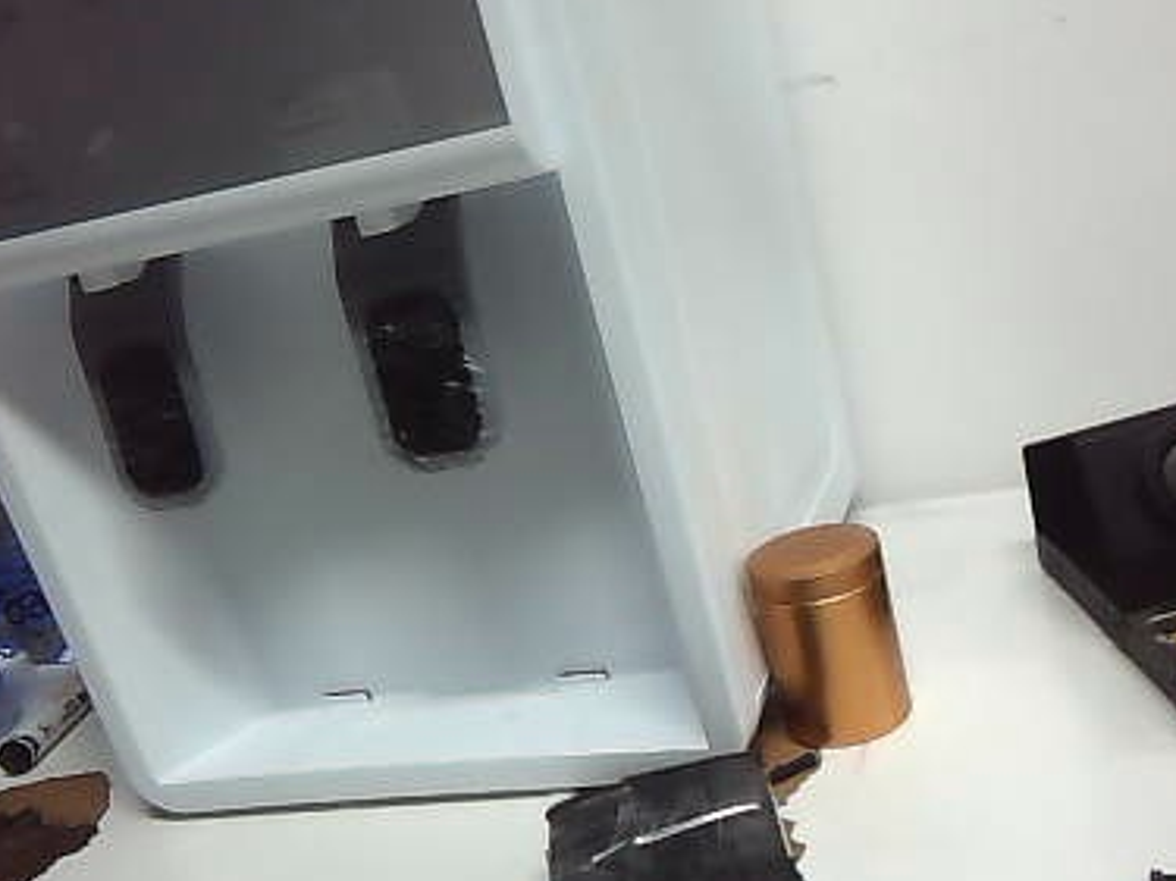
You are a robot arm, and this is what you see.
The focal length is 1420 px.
The longest side of the small copper-coloured cylinder at <823, 606> is approximately 2.9 inches.
A grasp on the small copper-coloured cylinder at <823, 606> requires a jaw opening of about 1.7 inches.
From where the picture was taken, the small copper-coloured cylinder at <823, 606> is about 18.0 inches away.
